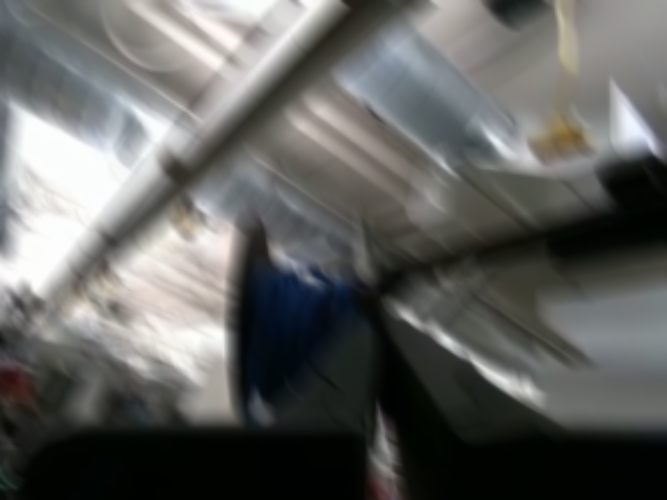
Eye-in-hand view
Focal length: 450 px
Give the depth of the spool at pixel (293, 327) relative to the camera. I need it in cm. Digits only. 12
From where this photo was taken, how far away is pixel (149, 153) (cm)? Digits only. 235
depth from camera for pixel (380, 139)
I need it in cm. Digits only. 244
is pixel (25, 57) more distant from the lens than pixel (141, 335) No
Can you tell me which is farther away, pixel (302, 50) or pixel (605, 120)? pixel (605, 120)
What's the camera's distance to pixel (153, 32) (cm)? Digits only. 216
